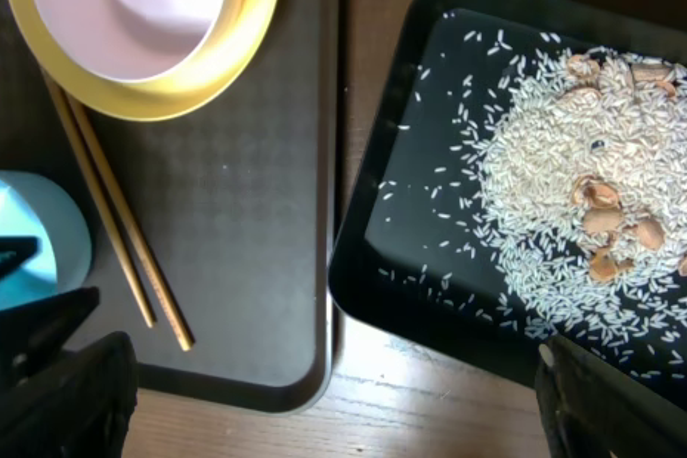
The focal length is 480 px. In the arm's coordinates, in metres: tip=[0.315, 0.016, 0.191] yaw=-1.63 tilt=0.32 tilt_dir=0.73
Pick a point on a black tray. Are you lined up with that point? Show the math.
Black tray: pixel (396, 305)
Where the gripper would land: (410, 193)
Gap right in the picture ≈ -0.006 m
Gap up in the picture ≈ -0.069 m
Picture right, in the arm's axes = (cos(yaw), sin(yaw)) = (cos(-1.63), sin(-1.63)) = (-0.059, -0.998)
Picture up, in the arm's axes = (-sin(yaw), cos(yaw)) = (0.998, -0.059)
Move = gap right · picture right + gap up · picture up = -0.006 · (-0.059, -0.998) + (-0.069) · (0.998, -0.059) = (-0.069, 0.010) m
New position = tip + move = (0.315, 0.016) + (-0.069, 0.010) = (0.246, 0.026) m
Length of the move = √((-0.069)² + 0.010²) = 0.070 m
Lined up (within 0.02 m)? 0.070 ≥ 0.02, so no
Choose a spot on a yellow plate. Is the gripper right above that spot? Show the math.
Yellow plate: pixel (160, 99)
Where the gripper would land: (410, 193)
Gap right in the picture ≈ -0.159 m
Gap up in the picture ≈ 0.056 m
Picture right, in the arm's axes = (cos(yaw), sin(yaw)) = (cos(-1.63), sin(-1.63)) = (-0.059, -0.998)
Picture up, in the arm's axes = (-sin(yaw), cos(yaw)) = (0.998, -0.059)
Move = gap right · picture right + gap up · picture up = -0.159 · (-0.059, -0.998) + 0.056 · (0.998, -0.059) = (0.065, 0.155) m
New position = tip + move = (0.315, 0.016) + (0.065, 0.155) = (0.380, 0.171) m
Length of the move = √(0.065² + 0.155²) = 0.168 m
Lined up (within 0.02 m)? 0.168 ≥ 0.02, so no
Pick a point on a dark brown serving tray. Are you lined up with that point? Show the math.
Dark brown serving tray: pixel (222, 169)
Where the gripper would land: (410, 193)
Gap right in the picture ≈ -0.122 m
Gap up in the picture ≈ 0.011 m
Picture right, in the arm's axes = (cos(yaw), sin(yaw)) = (cos(-1.63), sin(-1.63)) = (-0.059, -0.998)
Picture up, in the arm's axes = (-sin(yaw), cos(yaw)) = (0.998, -0.059)
Move = gap right · picture right + gap up · picture up = -0.122 · (-0.059, -0.998) + 0.011 · (0.998, -0.059) = (0.018, 0.121) m
New position = tip + move = (0.315, 0.016) + (0.018, 0.121) = (0.333, 0.137) m
Length of the move = √(0.018² + 0.121²) = 0.122 m
Lined up (within 0.02 m)? 0.122 ≥ 0.02, so no
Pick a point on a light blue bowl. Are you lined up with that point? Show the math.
Light blue bowl: pixel (18, 204)
Where the gripper would land: (410, 193)
Gap right in the picture ≈ -0.243 m
Gap up in the picture ≈ -0.009 m
Picture right, in the arm's axes = (cos(yaw), sin(yaw)) = (cos(-1.63), sin(-1.63)) = (-0.059, -0.998)
Picture up, in the arm's axes = (-sin(yaw), cos(yaw)) = (0.998, -0.059)
Move = gap right · picture right + gap up · picture up = -0.243 · (-0.059, -0.998) + (-0.009) · (0.998, -0.059) = (0.005, 0.243) m
New position = tip + move = (0.315, 0.016) + (0.005, 0.243) = (0.320, 0.259) m
Length of the move = √(0.005² + 0.243²) = 0.243 m
Lined up (within 0.02 m)? 0.243 ≥ 0.02, so no
